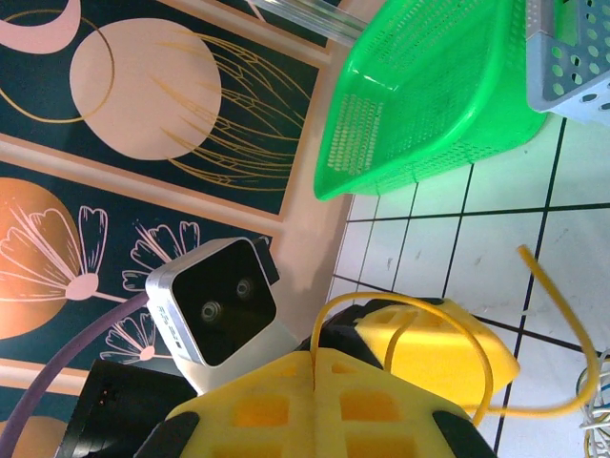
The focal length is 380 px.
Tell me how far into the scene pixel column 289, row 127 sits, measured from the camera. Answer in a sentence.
From the lens, pixel column 289, row 127 is about 29 in away.
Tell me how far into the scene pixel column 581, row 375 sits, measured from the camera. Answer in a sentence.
From the lens, pixel column 581, row 375 is about 10 in away.
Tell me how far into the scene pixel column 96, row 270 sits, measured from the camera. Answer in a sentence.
From the lens, pixel column 96, row 270 is about 25 in away.
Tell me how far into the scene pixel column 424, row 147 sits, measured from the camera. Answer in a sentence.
From the lens, pixel column 424, row 147 is about 12 in away.
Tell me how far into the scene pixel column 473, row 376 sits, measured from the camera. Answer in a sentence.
From the lens, pixel column 473, row 376 is about 5 in away.
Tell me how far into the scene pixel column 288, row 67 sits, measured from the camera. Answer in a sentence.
From the lens, pixel column 288, row 67 is about 29 in away.
